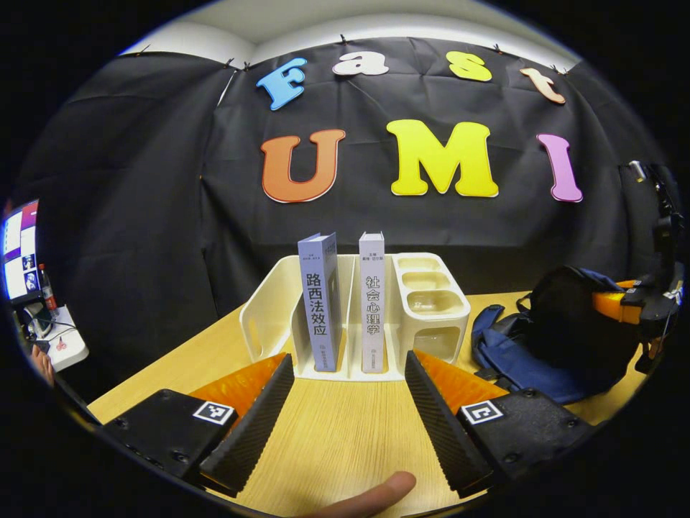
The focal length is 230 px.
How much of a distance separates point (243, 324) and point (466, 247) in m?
0.606

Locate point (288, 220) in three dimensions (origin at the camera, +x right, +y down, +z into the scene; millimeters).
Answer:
(-175, -135, 682)

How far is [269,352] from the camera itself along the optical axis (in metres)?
0.358

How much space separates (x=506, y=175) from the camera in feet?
1.745

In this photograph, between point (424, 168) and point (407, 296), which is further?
point (424, 168)

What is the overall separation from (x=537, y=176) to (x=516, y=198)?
125mm

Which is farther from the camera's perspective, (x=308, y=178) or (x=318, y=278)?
(x=308, y=178)

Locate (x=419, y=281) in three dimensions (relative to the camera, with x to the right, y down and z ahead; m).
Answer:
(0.131, 0.045, 0.385)

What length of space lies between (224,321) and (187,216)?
46.7 cm

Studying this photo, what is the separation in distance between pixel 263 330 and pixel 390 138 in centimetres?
66.7

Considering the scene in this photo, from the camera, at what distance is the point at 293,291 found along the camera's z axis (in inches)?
18.92

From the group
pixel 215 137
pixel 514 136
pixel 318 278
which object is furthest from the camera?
pixel 215 137

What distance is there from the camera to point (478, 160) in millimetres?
552

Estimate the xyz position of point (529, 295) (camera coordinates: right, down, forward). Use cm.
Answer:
(58.3, 12.9, 54.0)

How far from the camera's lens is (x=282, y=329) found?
433 millimetres

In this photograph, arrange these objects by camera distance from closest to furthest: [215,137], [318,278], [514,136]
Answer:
[318,278] < [514,136] < [215,137]

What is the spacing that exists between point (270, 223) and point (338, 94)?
57.4 cm

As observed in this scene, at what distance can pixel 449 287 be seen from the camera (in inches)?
13.36

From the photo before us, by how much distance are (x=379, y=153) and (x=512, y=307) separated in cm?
64.7

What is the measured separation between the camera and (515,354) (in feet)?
0.889

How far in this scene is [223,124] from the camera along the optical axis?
66.1cm

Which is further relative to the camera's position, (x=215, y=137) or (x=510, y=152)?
(x=215, y=137)

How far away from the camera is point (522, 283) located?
1.950 feet
